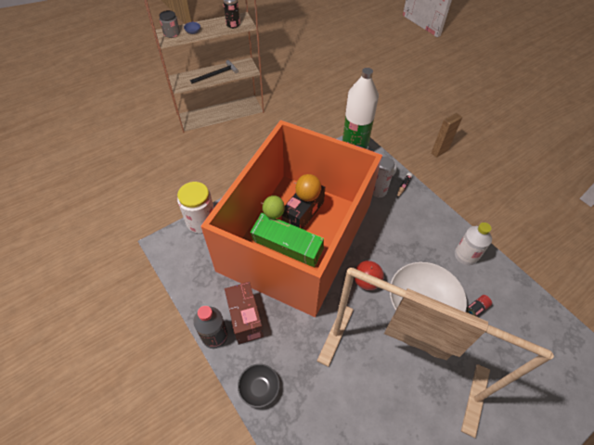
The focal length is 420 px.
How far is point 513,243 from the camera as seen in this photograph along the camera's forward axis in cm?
215.6

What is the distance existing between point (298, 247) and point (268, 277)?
13.7 centimetres

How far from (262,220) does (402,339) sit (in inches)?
18.78

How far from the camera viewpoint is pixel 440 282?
43.75 inches

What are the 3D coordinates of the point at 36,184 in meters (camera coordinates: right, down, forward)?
(-1.463, -0.216, 2.351)

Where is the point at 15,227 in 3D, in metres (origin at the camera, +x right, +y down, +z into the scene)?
(-1.470, 0.027, 2.182)

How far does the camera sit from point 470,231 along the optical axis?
1.10 meters

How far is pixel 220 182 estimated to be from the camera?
2372mm

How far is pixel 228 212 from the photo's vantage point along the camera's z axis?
104.5 centimetres

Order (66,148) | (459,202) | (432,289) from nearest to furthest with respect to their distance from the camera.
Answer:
(432,289), (459,202), (66,148)

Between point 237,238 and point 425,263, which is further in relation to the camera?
point 425,263

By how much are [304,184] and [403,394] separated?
1.868 ft

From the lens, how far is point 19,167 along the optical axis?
7.944ft

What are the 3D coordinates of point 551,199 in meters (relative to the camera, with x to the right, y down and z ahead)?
(1.414, -0.126, 2.322)

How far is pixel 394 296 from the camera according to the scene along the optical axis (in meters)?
1.08

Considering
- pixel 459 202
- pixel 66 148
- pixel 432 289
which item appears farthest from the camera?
pixel 66 148

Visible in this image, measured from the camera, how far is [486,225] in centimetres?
106.5

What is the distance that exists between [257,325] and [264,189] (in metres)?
0.42

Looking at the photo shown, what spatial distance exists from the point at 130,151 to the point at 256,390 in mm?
1961

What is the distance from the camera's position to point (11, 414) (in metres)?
1.67

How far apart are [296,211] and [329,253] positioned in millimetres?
268

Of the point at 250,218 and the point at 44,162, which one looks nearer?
the point at 250,218
